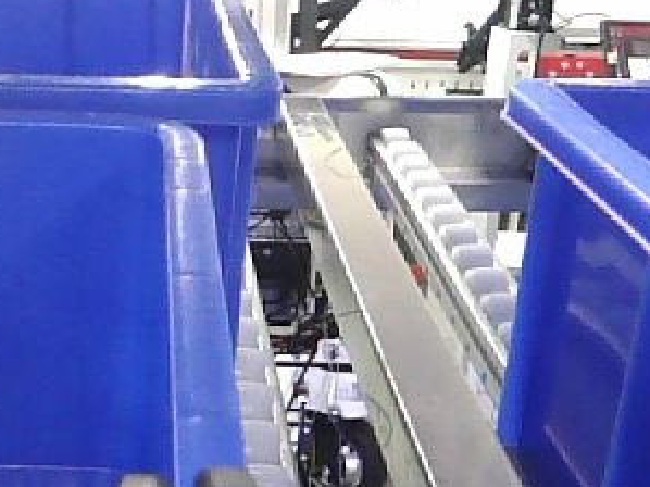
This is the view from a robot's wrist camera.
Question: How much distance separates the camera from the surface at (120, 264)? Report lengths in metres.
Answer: 0.407

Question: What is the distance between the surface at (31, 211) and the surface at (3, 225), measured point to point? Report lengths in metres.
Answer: 0.012

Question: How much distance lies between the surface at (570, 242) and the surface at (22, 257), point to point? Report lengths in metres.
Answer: 0.213

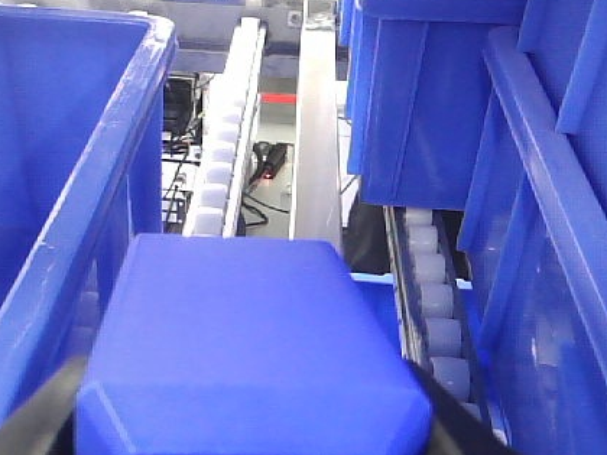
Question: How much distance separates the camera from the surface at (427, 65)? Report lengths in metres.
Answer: 0.517

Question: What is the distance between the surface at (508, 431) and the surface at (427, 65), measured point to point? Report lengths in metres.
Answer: 0.252

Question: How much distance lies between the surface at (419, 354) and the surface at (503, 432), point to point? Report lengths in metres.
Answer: 0.086

